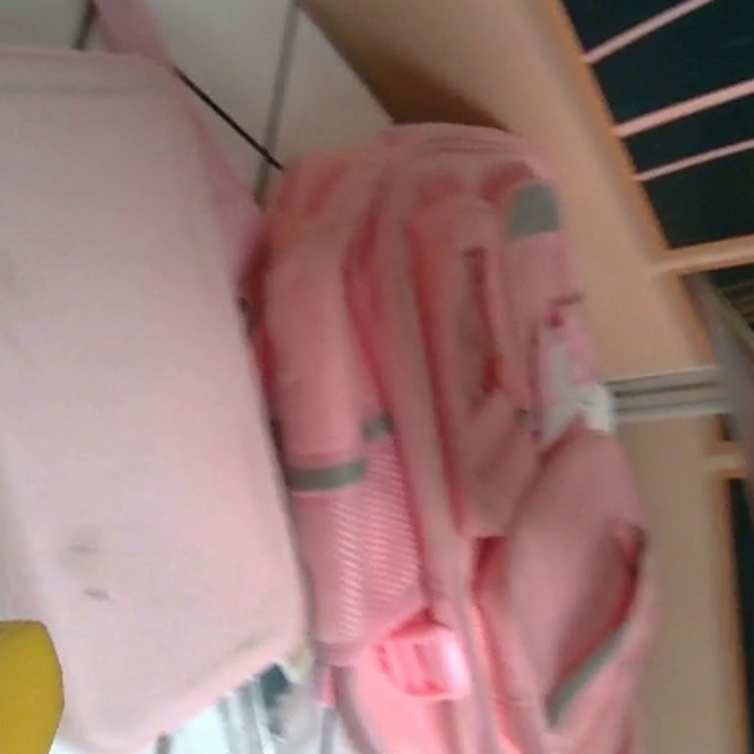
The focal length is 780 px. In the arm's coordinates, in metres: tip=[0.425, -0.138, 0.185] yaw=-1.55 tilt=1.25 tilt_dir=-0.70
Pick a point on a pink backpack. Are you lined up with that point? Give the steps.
Pink backpack: at (474, 543)
Going straight down, the gripper lands: left of the image
Error right in the image ~ 0.241 m
Error up in the image ~ 0.047 m
Image right, in the arm's axes = (cos(yaw), sin(yaw)) = (cos(-1.55), sin(-1.55)) = (0.021, -1.000)
Image up, in the arm's axes = (-sin(yaw), cos(yaw)) = (1.000, 0.021)
Move = error right * image right + error up * image up = 0.241 * (0.021, -1.000) + 0.047 * (1.000, 0.021) = (0.052, -0.240) m
Target = tip + move = (0.425, -0.138) + (0.052, -0.240) = (0.477, -0.378) m
Length of the move = sqrt(0.052**2 + (-0.240)**2) = 0.246 m
Lined up (within 0.02 m)? 0.246 >= 0.02, so no
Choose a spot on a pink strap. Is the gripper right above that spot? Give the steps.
Pink strap: at (126, 18)
Going straight down, the gripper lands: left of the image
Error right in the image ~ 0.065 m
Error up in the image ~ 0.226 m
Image right, in the arm's axes = (cos(yaw), sin(yaw)) = (cos(-1.55), sin(-1.55)) = (0.021, -1.000)
Image up, in the arm's axes = (-sin(yaw), cos(yaw)) = (1.000, 0.021)
Move = error right * image right + error up * image up = 0.065 * (0.021, -1.000) + 0.226 * (1.000, 0.021) = (0.227, -0.060) m
Target = tip + move = (0.425, -0.138) + (0.227, -0.060) = (0.652, -0.198) m
Length of the move = sqrt(0.227**2 + (-0.060)**2) = 0.235 m
Lined up (within 0.02 m)? 0.235 >= 0.02, so no
